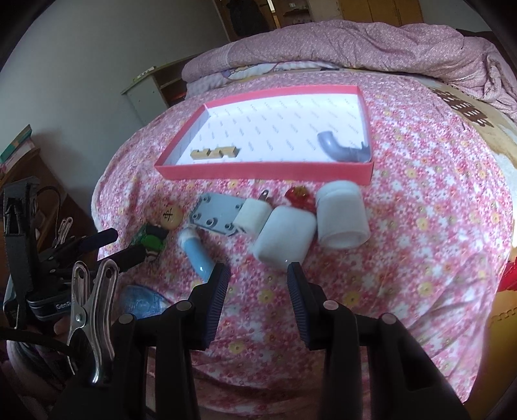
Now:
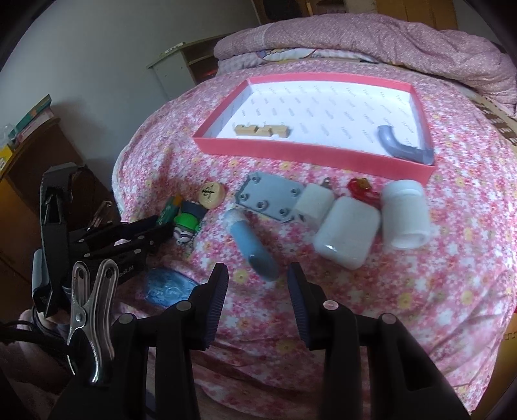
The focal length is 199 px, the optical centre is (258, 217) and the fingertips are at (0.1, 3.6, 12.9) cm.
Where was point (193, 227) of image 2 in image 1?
[157, 247]
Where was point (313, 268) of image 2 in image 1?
[257, 274]
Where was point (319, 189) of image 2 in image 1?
[254, 202]
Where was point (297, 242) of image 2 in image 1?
[242, 252]
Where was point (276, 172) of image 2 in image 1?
[224, 190]
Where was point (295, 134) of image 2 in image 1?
[242, 153]
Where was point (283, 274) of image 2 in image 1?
[231, 282]
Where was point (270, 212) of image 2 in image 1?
[217, 227]
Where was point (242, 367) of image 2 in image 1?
[199, 366]
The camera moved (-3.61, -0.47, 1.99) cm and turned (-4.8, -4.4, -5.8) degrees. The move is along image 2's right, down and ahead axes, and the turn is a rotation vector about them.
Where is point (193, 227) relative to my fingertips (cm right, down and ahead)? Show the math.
Same point in image 1: (157, 247)
Lens distortion: too large to triangulate
Depth ≈ 20.3 cm
Right of the camera ≈ -6.9 cm
Down from the camera ≈ 1.0 cm
Offset = (right, down, depth) - fingertips = (-6.9, 1.0, 20.3) - (0.1, 3.6, 12.9) = (-7.0, -2.6, 7.4) cm
Is that point where the fingertips would close? no
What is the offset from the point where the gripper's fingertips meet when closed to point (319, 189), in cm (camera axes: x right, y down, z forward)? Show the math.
Same point in image 1: (254, 202)
Lens distortion: small
With the camera's turn undone = (254, 202) rotated by (4.8, 4.4, 5.8) degrees = (272, 186)
Disparity in x = 272 - 319 = -47 px
Pixels from centre = 272 - 258 = 14 px
Depth = (focal length · move right - pixels from centre · move ahead) / disparity = (199 · (-3.61) - 14 · 1.99) / (-47) = (-718.39 - 27.86) / (-47) = -746.25 / (-47) = 15.9 cm
Right of the camera = (x - centre x) · depth / focal length = (319 - 258) · 15.9 / 199 = 4.9 cm
Down from the camera = (y - centre y) · depth / focal length = (189 - 217) · 15.9 / 199 = -2.2 cm
Offset = (right, down, depth) - fingertips = (4.9, -2.2, 15.9) - (0.1, 3.6, 12.9) = (4.8, -5.8, 3.0) cm
Is that point where the fingertips would close? no
